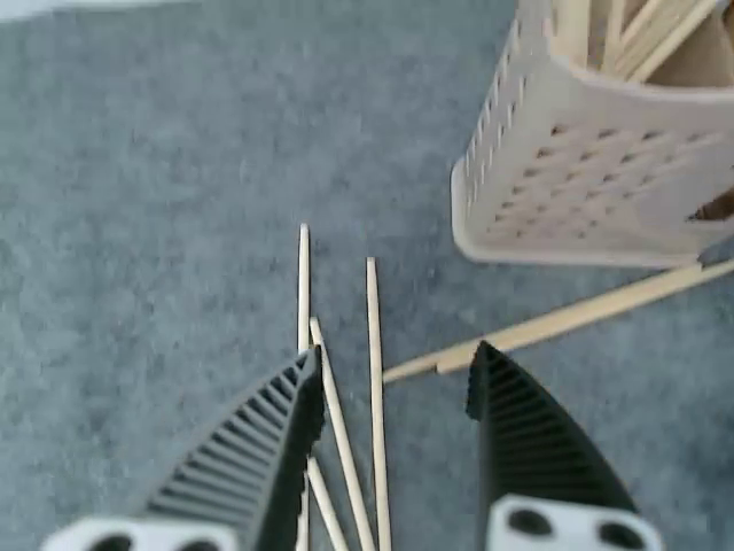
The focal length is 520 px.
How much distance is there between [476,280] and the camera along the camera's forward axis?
0.974 feet

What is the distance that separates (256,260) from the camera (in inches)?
11.74

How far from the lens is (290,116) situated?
33.5 cm

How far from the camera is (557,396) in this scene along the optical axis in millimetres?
276

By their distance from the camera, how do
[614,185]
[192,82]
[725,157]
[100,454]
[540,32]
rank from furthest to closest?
1. [192,82]
2. [100,454]
3. [614,185]
4. [725,157]
5. [540,32]

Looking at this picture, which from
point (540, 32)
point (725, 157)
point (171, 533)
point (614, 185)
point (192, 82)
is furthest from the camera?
point (192, 82)

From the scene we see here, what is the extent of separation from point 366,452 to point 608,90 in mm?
194

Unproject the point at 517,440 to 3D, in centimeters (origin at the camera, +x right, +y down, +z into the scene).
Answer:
(2.8, 3.0, 9.5)

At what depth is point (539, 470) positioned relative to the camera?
86 millimetres

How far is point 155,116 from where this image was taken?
13.09 inches

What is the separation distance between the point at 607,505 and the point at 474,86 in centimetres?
31.5

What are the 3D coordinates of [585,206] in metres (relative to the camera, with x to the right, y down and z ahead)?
(0.100, -0.032, 0.236)

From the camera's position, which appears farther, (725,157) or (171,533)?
(725,157)

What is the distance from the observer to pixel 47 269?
11.52 inches

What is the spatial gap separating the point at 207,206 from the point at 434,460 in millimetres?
193

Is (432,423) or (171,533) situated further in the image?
(432,423)

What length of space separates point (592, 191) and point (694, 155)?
40 mm

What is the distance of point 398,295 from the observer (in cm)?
29.3

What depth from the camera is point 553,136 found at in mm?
186

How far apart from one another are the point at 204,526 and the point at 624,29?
0.233 m

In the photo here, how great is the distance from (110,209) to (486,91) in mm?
249

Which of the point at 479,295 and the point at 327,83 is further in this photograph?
the point at 327,83

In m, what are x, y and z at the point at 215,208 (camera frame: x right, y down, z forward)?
(-0.089, -0.041, 0.310)
